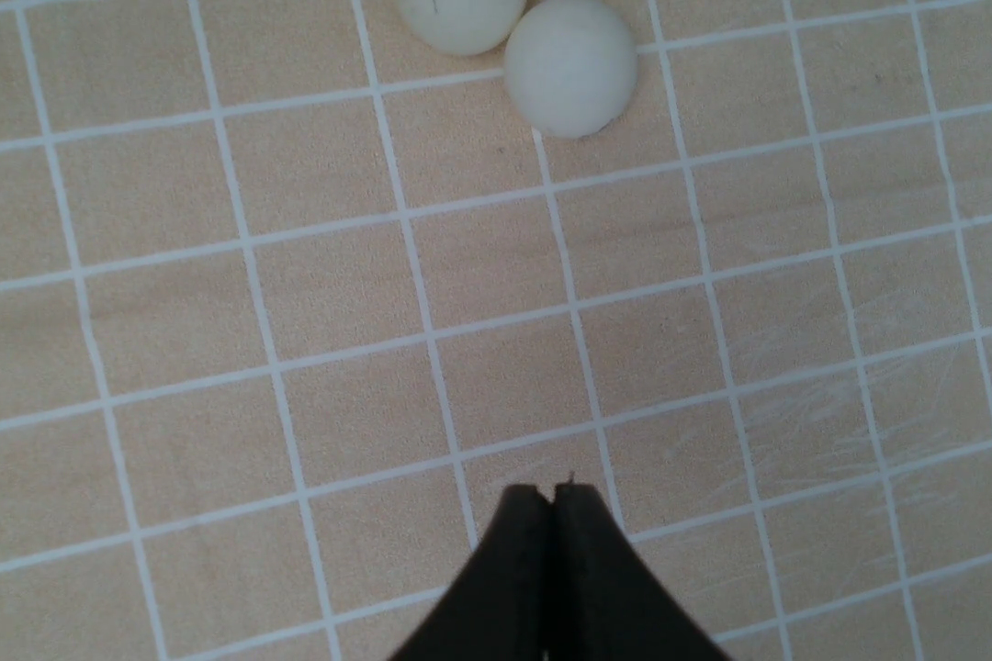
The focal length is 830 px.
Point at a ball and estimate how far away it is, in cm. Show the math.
Pixel: (570, 58)
Edge pixels: (504, 69), (636, 69)
Size in pixels = 636 - 504 = 132 px
Real size ≈ 3.8 cm
Depth = focal length × real size / size in pixels = 830 × 3.8 / 132 = 23.9 cm
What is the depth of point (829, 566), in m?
0.283
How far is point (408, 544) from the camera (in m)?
0.257
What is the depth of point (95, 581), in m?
0.239
